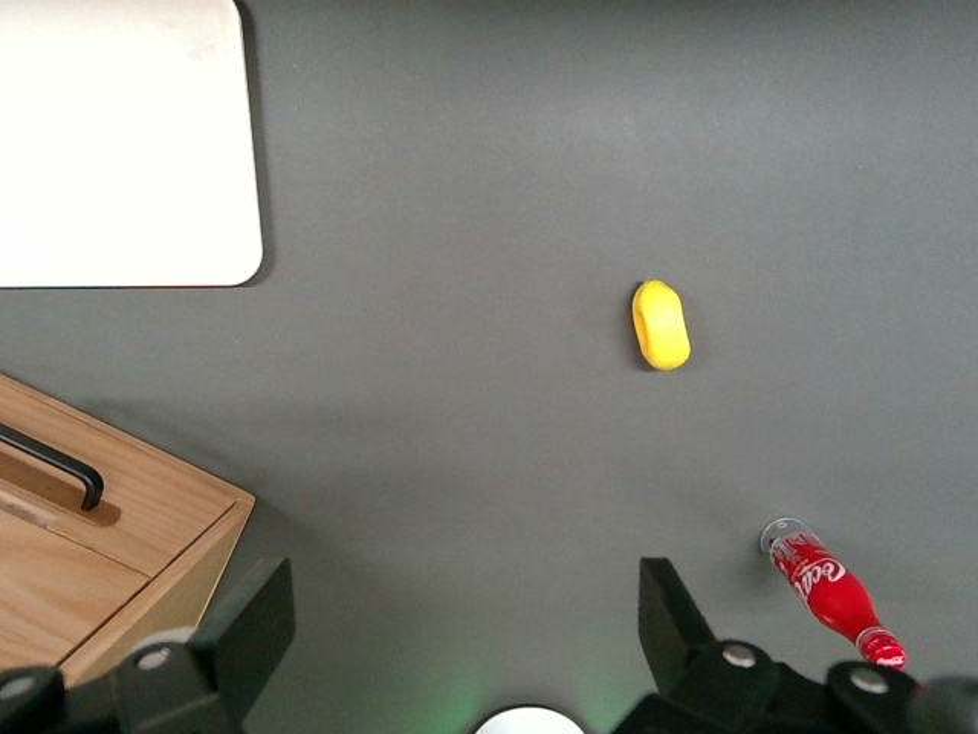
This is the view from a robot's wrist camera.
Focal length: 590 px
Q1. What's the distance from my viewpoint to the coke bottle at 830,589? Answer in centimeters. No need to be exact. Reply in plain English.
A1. Looking through the camera, the coke bottle at 830,589 is about 51 cm away.

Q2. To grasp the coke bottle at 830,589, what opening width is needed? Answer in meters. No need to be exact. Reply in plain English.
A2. The true width of the coke bottle at 830,589 is 0.05 m.

